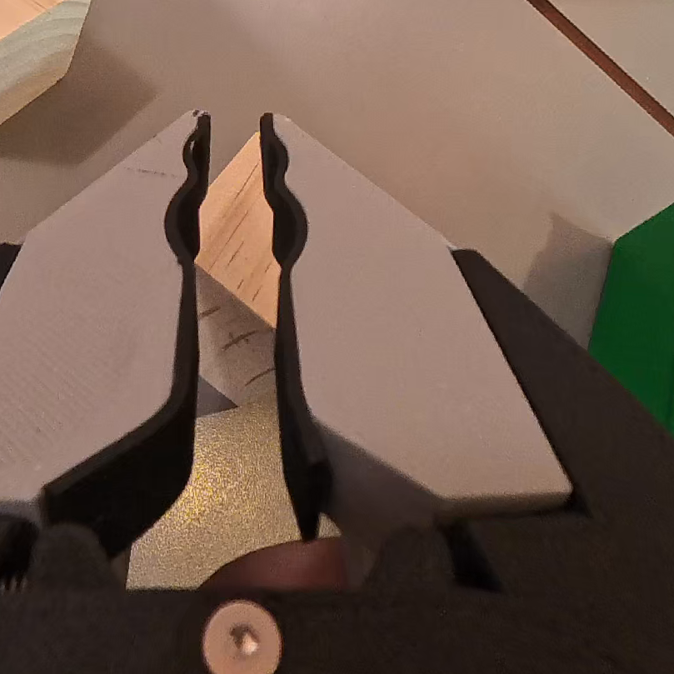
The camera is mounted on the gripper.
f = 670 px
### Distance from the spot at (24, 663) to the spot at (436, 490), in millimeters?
Approx. 38 mm

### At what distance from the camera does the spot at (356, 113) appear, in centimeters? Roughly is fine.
Approx. 29 cm

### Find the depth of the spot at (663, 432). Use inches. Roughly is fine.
Approx. 3 in

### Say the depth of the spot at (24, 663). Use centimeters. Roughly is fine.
Approx. 5 cm

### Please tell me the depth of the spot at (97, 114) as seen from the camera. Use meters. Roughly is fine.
Approx. 0.22 m

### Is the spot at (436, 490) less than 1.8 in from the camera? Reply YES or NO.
NO

